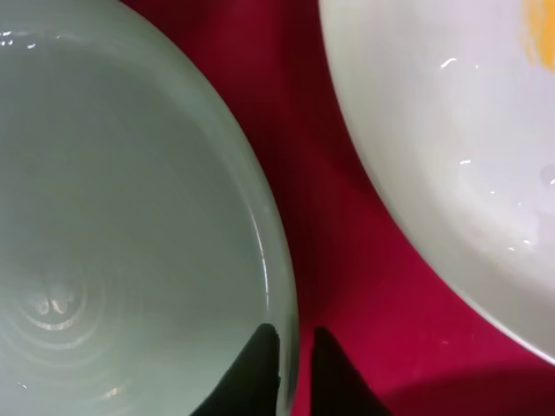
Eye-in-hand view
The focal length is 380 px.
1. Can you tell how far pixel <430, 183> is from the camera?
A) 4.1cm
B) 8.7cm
B) 8.7cm
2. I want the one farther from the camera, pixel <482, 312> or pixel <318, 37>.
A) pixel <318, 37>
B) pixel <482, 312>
A) pixel <318, 37>
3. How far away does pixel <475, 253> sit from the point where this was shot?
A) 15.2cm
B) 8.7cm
B) 8.7cm
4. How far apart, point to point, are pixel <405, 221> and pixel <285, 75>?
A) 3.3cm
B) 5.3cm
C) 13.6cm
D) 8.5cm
B) 5.3cm
